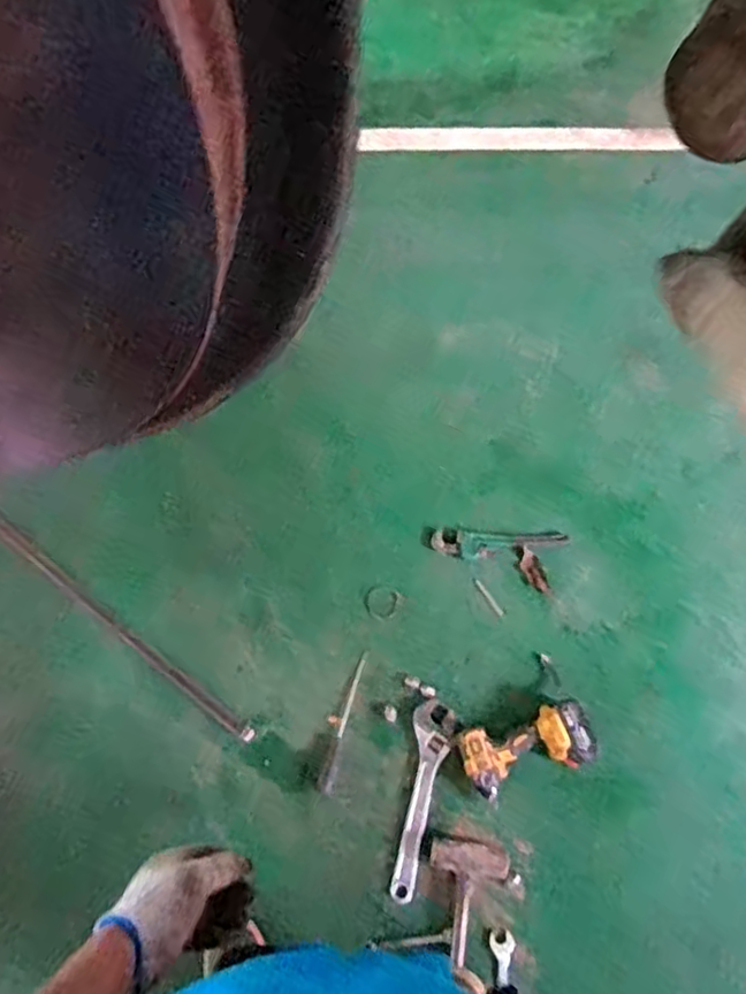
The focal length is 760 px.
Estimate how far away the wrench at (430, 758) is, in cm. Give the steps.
Edge pixels: (435, 695), (408, 903)
Physical size across the line of sight ≈ 39.8 cm
Apparent size = √((435 − 408)² + (903 − 695)²) = 210 px
Depth = focal length × physical size ÷ apparent size = 760 × 39.8 ÷ 210 = 144.0 cm
